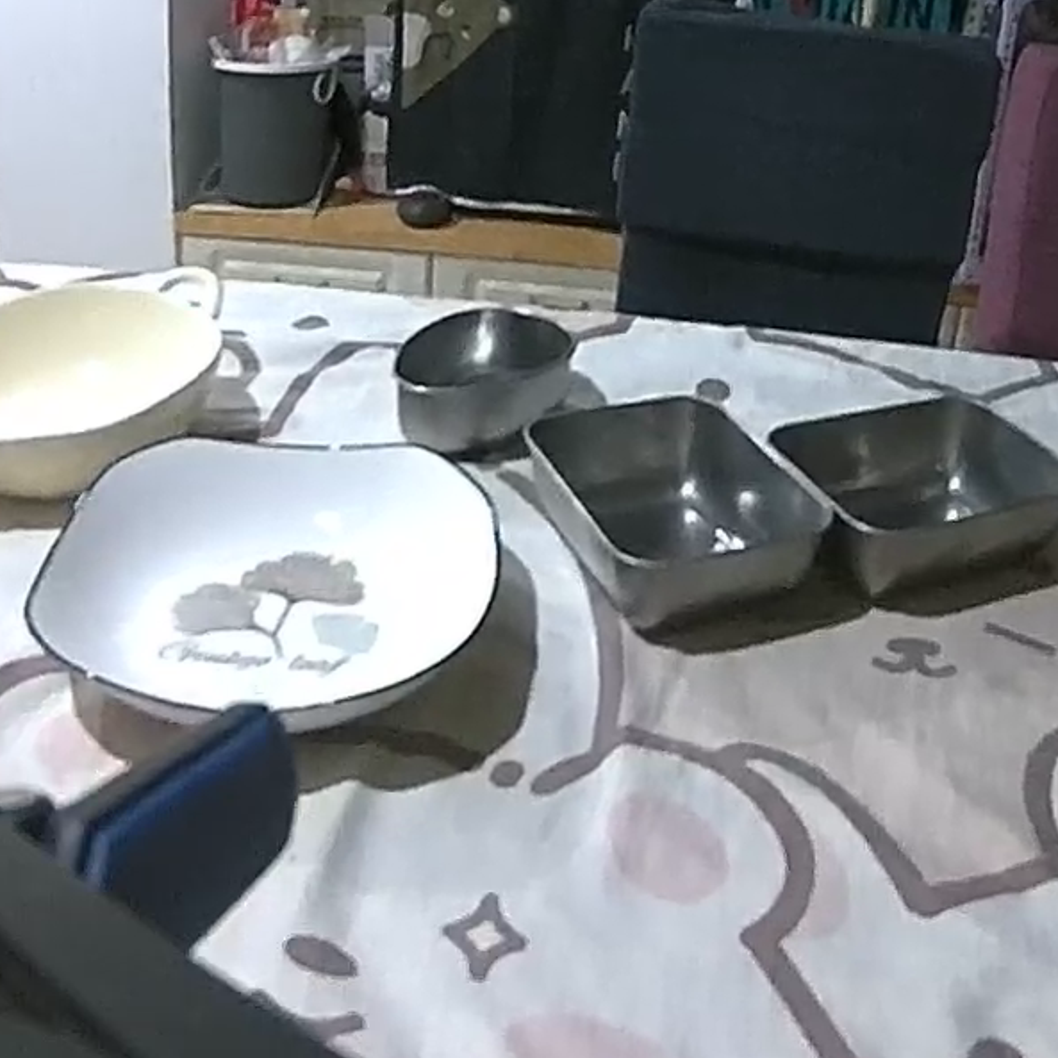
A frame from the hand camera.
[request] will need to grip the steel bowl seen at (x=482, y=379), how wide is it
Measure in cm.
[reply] Around 9.6 centimetres.
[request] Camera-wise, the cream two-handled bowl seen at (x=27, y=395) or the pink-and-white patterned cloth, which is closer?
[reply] The pink-and-white patterned cloth.
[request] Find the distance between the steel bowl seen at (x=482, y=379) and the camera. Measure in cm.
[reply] Around 66.9 centimetres.
